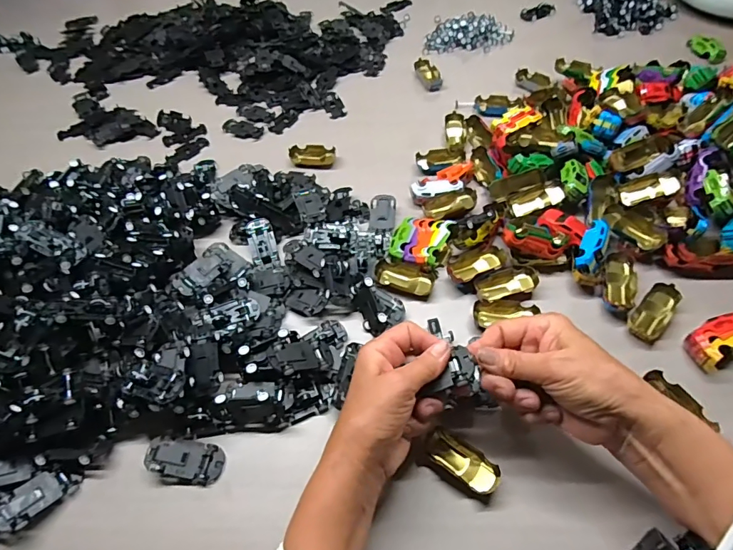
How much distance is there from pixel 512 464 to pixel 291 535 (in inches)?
7.60

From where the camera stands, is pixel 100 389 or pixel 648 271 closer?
pixel 100 389

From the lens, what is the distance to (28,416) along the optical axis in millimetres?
384

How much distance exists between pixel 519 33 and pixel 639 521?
74.3 cm

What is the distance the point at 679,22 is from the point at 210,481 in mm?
956

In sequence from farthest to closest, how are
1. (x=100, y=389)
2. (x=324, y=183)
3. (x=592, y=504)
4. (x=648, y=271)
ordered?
(x=324, y=183)
(x=648, y=271)
(x=100, y=389)
(x=592, y=504)

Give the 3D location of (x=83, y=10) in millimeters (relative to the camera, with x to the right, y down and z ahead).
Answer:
(-623, -584, 973)

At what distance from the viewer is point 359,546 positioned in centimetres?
30.4

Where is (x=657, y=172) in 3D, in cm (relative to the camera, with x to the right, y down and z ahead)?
(33.3, -11.8, 50.5)

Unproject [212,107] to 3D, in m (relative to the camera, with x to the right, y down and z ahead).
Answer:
(-0.245, -0.266, 0.699)

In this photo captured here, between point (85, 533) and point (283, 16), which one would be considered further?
point (283, 16)

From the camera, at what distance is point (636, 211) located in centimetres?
49.1

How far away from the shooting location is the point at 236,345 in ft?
1.36

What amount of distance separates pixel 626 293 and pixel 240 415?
397 millimetres

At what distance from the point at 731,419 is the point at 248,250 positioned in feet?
1.69

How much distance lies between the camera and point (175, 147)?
25.53 inches

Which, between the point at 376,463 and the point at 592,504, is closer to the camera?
the point at 376,463

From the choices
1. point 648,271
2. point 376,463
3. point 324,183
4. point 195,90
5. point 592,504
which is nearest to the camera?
point 376,463

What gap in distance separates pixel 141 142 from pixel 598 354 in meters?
0.67

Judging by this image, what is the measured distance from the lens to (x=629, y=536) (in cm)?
33.9

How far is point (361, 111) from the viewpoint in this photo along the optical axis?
0.67 meters

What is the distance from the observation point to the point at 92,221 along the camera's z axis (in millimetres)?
500

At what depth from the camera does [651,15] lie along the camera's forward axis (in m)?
0.73
